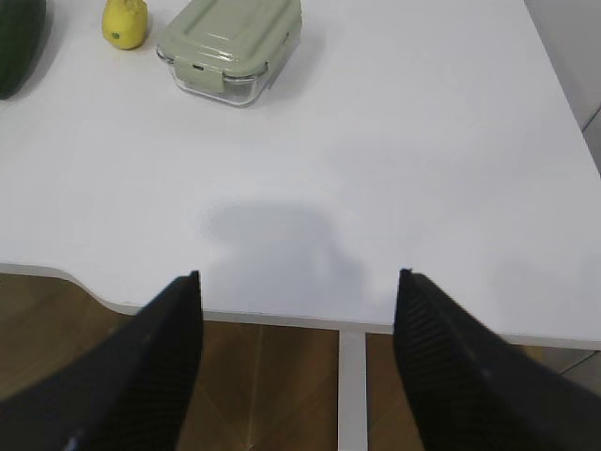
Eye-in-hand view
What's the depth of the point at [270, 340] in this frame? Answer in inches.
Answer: I'd estimate 49.1 inches.
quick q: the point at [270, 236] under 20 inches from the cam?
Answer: yes
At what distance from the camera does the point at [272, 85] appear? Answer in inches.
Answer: 18.4 inches or so.
